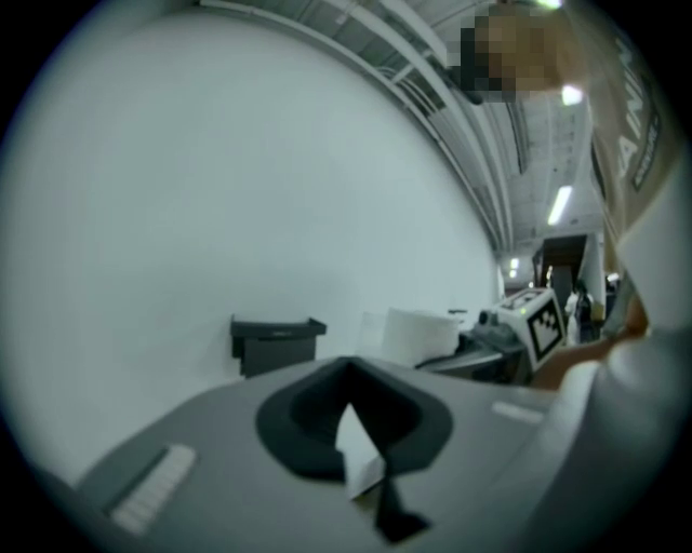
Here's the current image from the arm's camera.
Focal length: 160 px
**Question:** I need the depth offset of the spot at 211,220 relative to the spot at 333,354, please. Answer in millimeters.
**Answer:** -163 millimeters

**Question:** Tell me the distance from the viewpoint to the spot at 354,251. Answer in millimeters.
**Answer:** 491 millimeters

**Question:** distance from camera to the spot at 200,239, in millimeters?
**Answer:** 255 millimeters

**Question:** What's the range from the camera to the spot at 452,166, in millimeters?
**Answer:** 1359 millimeters

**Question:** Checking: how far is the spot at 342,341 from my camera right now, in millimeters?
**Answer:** 452 millimeters

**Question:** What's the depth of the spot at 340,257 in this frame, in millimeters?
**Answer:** 459 millimeters

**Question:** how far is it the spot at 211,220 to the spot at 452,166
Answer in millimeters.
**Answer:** 2056 millimeters

